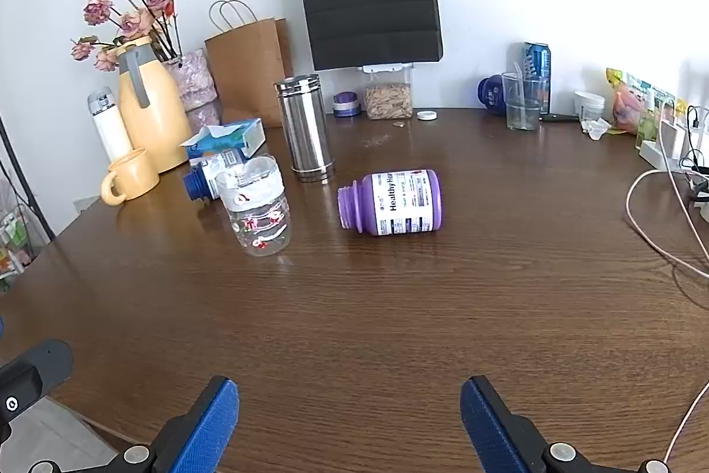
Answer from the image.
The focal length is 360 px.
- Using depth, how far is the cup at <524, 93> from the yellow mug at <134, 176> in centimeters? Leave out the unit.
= 75.3
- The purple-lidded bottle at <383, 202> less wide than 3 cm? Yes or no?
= No
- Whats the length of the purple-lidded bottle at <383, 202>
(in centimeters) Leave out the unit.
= 10.0
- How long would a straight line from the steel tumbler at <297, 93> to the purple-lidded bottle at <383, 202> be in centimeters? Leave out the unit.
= 21.6
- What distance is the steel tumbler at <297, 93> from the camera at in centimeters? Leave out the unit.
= 42.5
